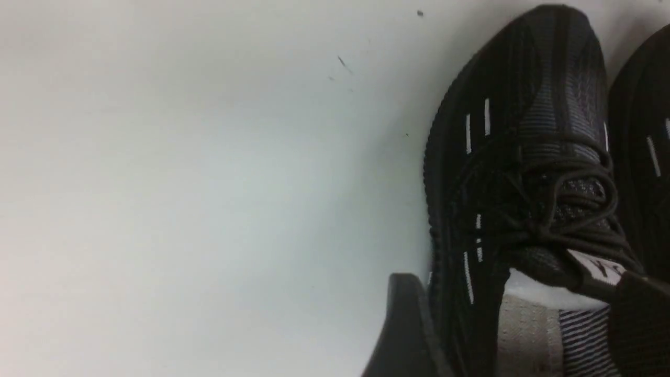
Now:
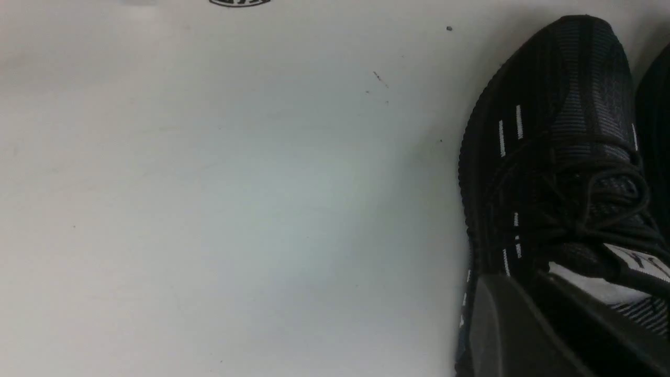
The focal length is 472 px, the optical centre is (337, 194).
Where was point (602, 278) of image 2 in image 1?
[564, 287]
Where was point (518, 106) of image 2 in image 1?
[487, 99]
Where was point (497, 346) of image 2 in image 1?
on the gripper
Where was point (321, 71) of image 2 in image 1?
[281, 55]
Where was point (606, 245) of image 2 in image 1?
[570, 251]
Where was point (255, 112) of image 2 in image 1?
[208, 97]
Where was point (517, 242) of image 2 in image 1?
[478, 245]
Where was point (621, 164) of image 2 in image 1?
[590, 165]
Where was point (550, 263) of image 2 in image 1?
[511, 269]
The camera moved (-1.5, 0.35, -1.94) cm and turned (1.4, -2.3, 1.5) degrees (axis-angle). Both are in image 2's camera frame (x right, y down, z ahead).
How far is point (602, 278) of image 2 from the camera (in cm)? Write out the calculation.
In image 1: (564, 287)
Lens distortion: small
Corrected for the turn = (564, 287) rotated by (-1.4, 2.3, -1.5) degrees = (592, 295)
Disparity in y = 295 − 278 = 17 px
Pixels from centre = 295 − 194 = 101 px
Depth = (focal length × move down − pixels from centre × move ahead) ÷ disparity = (472 × 0.35 − 101 × (-1.94)) ÷ 17 = (165.2 − (-195.94)) ÷ 17 = 361.14 ÷ 17 = 21.2 cm
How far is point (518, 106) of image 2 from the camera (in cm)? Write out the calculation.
In image 1: (487, 99)
Lens distortion: small
Corrected for the turn = (487, 99) rotated by (-1.4, 2.3, -1.5) degrees = (505, 106)
Disparity in x = 505 − 518 = -13 px
Pixels from centre = 505 − 337 = 168 px
Depth = (focal length × move right − pixels from centre × move ahead) ÷ disparity = (472 × (-1.5) − 168 × (-1.94)) ÷ (-13) = (-708 − (-325.92)) ÷ (-13) = -382.08 ÷ (-13) = 29.4 cm
